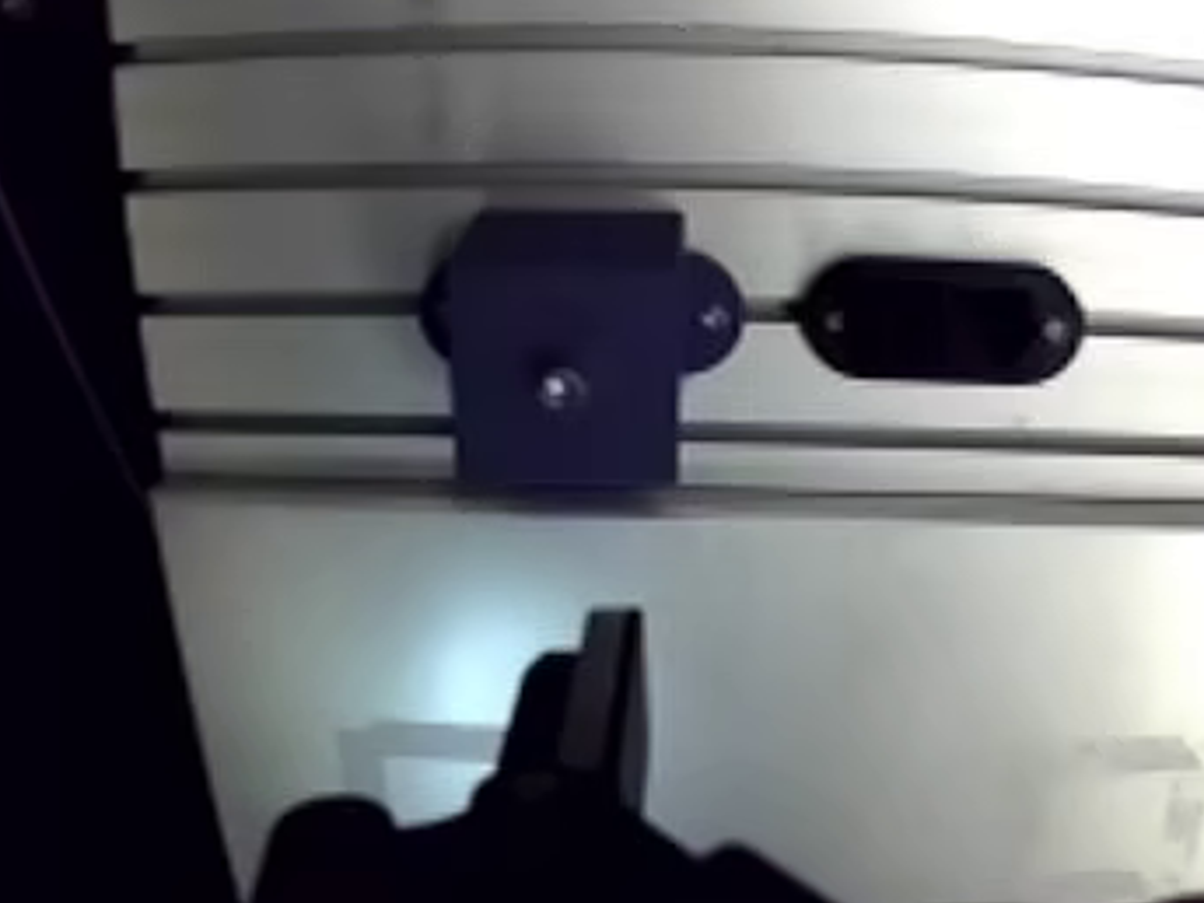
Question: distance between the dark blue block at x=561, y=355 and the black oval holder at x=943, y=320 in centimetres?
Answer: 14.2

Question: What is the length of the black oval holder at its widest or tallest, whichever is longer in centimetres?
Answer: 11.0

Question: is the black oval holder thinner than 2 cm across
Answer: no

